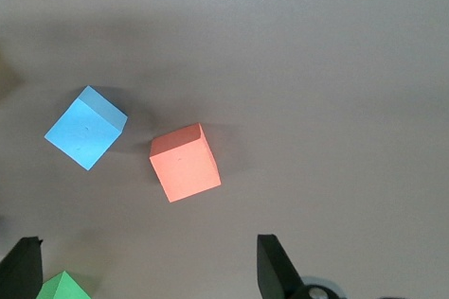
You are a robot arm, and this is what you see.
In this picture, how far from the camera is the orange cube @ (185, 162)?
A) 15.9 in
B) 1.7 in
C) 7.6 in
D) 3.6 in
A
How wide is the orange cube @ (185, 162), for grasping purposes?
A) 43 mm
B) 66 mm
B
